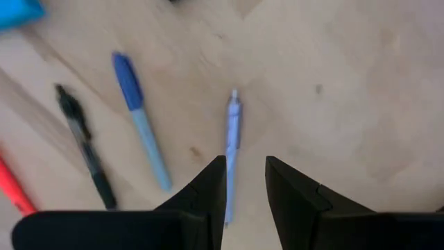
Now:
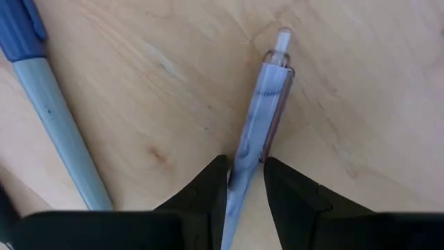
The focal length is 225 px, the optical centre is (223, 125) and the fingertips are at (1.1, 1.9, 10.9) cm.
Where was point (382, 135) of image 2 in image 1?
[304, 129]
